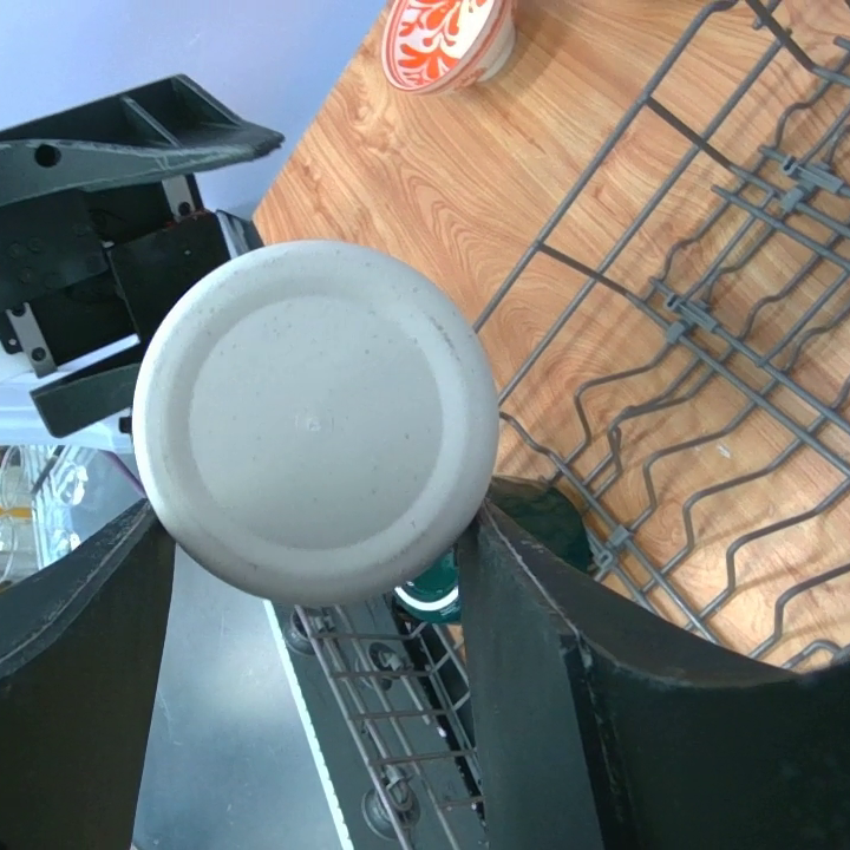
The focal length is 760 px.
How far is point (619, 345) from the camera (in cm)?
45.3
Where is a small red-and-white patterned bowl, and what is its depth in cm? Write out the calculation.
Location: (450, 37)
Opposite edges: (381, 46), (514, 46)
Size in the image = 514 - 381 = 133 px
Real size: about 10.5 cm
Depth = focal length * real size / size in the image = 760 * 10.5 / 133 = 60.0 cm
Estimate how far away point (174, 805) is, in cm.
73.7
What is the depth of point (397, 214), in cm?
63.3
